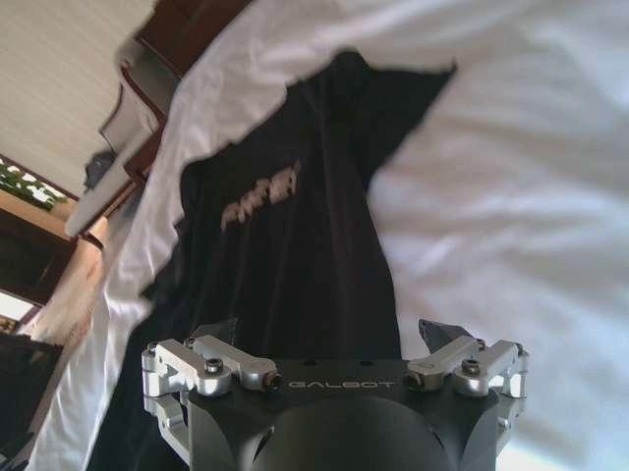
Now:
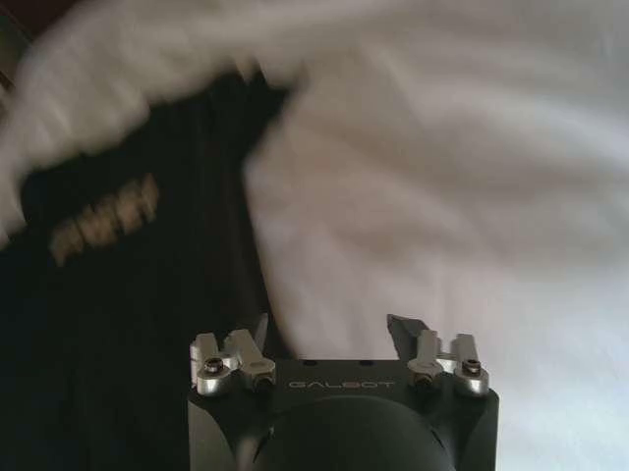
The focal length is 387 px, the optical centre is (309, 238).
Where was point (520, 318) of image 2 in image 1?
out of view
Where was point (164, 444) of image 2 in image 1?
out of view
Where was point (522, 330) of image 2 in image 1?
out of view
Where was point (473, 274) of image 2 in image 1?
out of view
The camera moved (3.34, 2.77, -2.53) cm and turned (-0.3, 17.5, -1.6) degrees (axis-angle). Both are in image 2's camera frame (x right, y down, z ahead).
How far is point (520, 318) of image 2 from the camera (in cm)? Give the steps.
In image 1: out of view, so can't triangulate
Estimated depth: about 22.0 cm
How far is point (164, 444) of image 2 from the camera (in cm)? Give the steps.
In image 1: out of view, so can't triangulate
Estimated depth: about 28.9 cm
